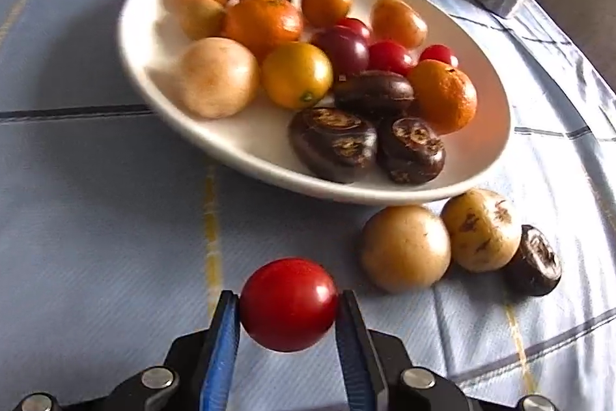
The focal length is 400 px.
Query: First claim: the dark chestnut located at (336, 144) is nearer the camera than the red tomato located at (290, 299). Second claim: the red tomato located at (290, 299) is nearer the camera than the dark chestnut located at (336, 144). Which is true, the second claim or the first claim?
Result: the second claim
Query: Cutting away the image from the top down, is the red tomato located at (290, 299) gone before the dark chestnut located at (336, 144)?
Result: no
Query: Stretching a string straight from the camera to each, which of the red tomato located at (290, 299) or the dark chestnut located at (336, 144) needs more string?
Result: the dark chestnut
